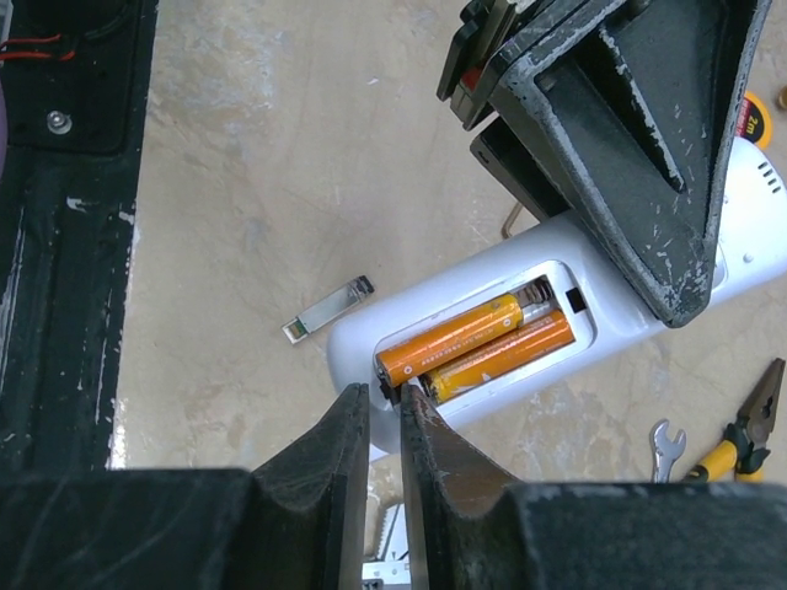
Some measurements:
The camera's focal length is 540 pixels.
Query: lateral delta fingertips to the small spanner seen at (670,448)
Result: 18.8 cm right.
